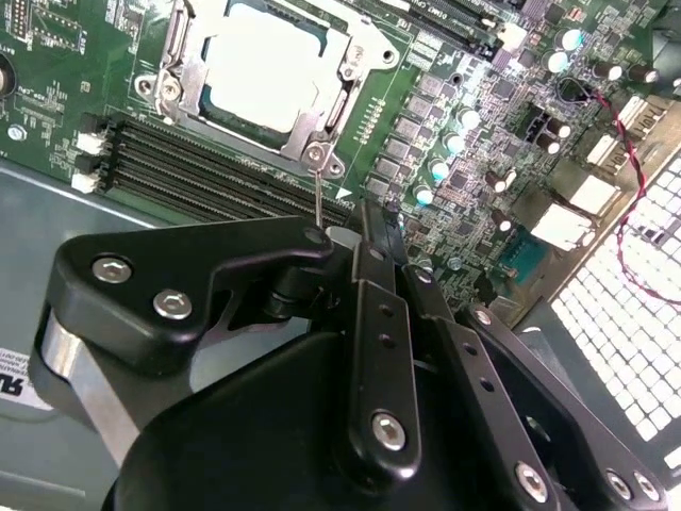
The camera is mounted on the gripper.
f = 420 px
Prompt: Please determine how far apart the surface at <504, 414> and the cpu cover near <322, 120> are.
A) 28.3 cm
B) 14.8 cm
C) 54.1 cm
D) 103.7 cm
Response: B)

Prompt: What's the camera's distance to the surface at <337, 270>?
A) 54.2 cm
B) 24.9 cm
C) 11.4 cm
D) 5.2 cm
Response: C)

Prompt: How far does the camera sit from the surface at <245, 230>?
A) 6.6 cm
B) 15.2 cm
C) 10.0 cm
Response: C)

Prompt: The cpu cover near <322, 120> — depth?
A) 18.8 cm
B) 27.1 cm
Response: A)

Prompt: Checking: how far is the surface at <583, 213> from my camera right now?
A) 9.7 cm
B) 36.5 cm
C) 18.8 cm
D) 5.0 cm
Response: C)

